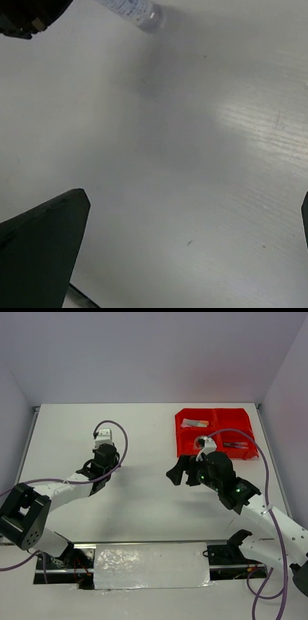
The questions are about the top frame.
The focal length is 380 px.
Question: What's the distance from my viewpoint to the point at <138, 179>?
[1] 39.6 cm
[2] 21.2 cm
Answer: [1]

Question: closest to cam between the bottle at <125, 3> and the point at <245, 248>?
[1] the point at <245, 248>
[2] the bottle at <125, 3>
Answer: [1]

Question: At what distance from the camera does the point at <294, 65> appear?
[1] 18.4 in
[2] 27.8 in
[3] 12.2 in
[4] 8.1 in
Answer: [3]

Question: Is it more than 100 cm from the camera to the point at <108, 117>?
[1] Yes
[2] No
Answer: [2]

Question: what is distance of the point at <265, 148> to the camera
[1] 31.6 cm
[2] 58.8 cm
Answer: [1]

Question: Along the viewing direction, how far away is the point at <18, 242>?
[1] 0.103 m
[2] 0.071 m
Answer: [1]

